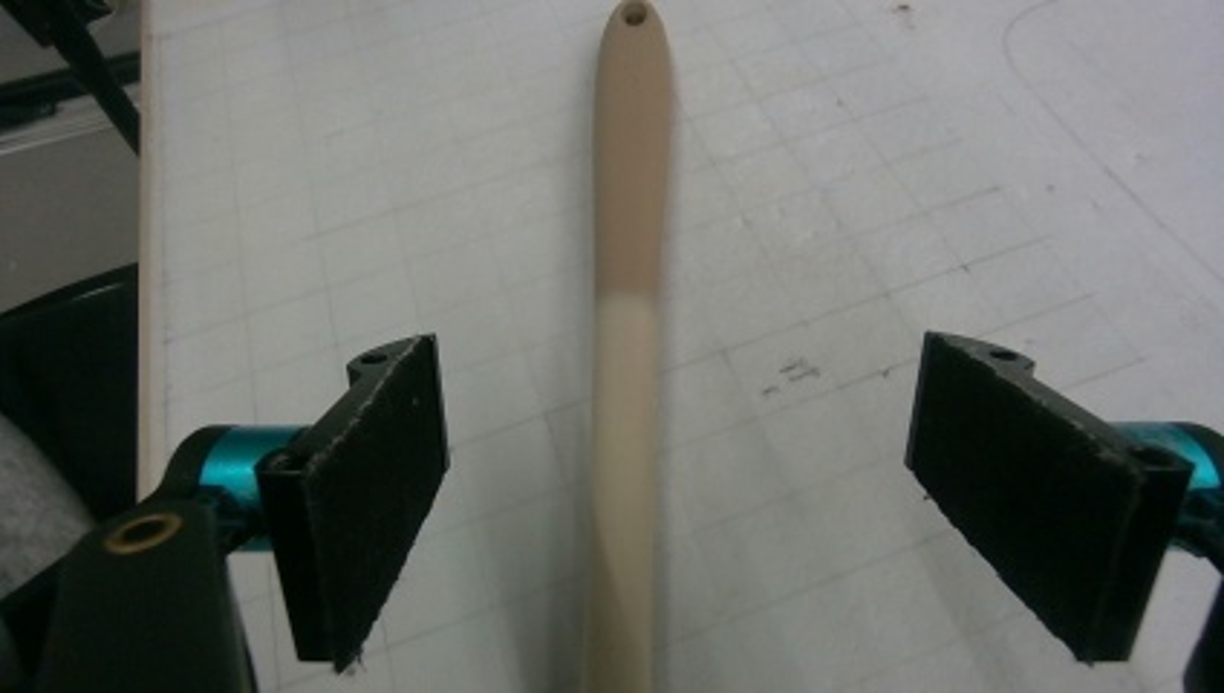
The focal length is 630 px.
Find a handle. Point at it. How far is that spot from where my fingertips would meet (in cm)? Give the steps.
Where the fingertips would meet: pixel (661, 393), depth ≈ 11.2 cm
Handle: pixel (630, 290), depth ≈ 16.1 cm
Forward = object depth - fingertip depth = 16.1 - 11.2 = 4.9 cm
Right of the fingertips ≈ -0.4 cm
Down from the fingertips ≈ -2.3 cm
Distance = √(forward² + right² + down²) = √(4.9² + (-0.4)² + (-2.3)²) = 5.4 cm
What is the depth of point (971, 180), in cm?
17.4
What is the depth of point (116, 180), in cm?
104.6
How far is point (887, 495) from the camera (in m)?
0.137
